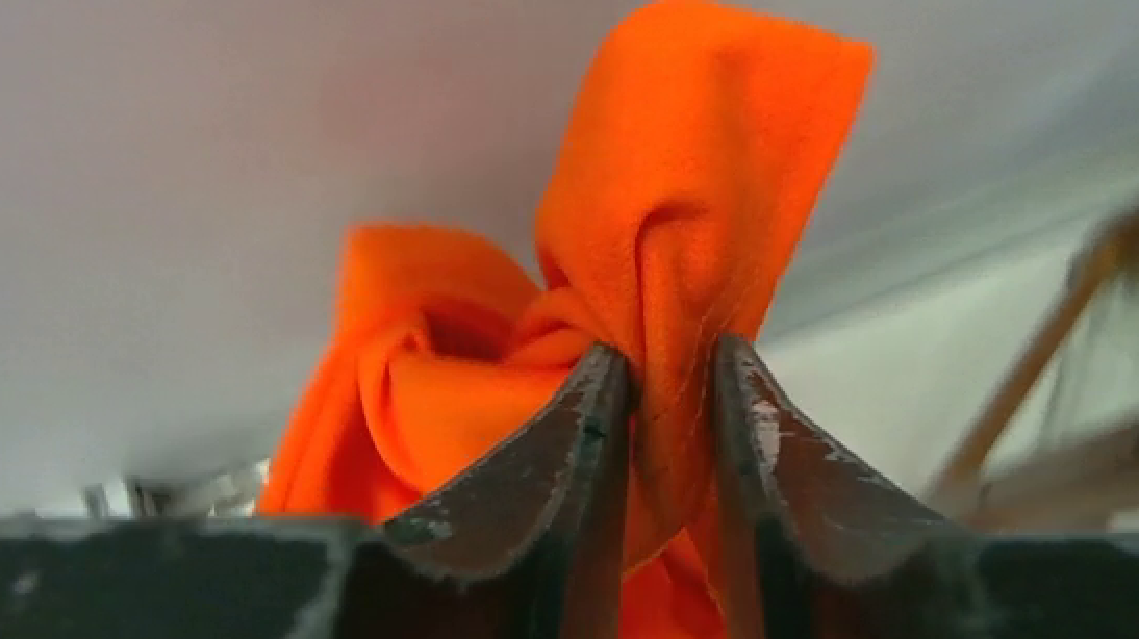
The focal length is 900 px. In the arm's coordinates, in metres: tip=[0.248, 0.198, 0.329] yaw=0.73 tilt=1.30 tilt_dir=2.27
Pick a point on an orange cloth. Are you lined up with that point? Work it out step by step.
Orange cloth: at (696, 261)
Spot straight below the gripper: (671, 356)
Error right in the image ≈ 0.002 m
Error up in the image ≈ 0.011 m
Image right, in the arm's axes = (cos(yaw), sin(yaw)) = (cos(0.73), sin(0.73)) = (0.745, 0.667)
Image up, in the arm's axes = (-sin(yaw), cos(yaw)) = (-0.667, 0.745)
Move = error right × image right + error up × image up = 0.002 × (0.745, 0.667) + 0.011 × (-0.667, 0.745) = (-0.006, 0.010) m
Target = tip + move = (0.248, 0.198) + (-0.006, 0.010) = (0.242, 0.208) m
Distance to move = √((-0.006)² + 0.010²) = 0.012 m
Lined up (within 0.02 m)? 0.012 < 0.02, so yes
